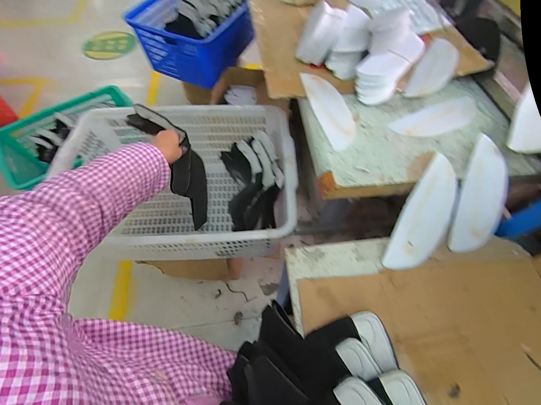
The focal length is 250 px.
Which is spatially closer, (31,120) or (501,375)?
(501,375)

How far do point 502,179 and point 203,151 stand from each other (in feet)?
2.528

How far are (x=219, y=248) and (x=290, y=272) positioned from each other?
28.2 centimetres

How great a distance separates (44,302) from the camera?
0.705 ft

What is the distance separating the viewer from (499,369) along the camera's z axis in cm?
34.0

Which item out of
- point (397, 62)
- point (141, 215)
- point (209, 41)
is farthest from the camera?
point (209, 41)

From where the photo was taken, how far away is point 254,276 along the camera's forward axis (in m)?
1.056

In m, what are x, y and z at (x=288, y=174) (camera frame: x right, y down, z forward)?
(0.044, -0.068, 0.618)

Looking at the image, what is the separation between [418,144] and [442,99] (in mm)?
152

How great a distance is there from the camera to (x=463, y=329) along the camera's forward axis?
0.361m

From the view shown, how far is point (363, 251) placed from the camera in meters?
0.435

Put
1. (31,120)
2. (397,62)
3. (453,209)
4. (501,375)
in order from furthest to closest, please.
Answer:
(31,120) → (397,62) → (453,209) → (501,375)

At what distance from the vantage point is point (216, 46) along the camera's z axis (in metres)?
1.061

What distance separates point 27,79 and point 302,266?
2312 millimetres

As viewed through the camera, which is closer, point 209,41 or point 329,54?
point 329,54

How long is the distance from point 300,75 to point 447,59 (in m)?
0.340

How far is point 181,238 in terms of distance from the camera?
0.526m

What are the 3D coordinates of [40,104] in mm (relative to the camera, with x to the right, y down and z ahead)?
(-1594, -681, 1755)

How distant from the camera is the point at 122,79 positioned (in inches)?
68.03

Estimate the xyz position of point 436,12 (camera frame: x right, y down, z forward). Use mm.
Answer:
(440, -505, 673)

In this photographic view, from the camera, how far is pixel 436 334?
35.6 cm

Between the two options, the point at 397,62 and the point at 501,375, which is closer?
the point at 501,375

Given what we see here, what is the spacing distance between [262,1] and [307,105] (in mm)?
468
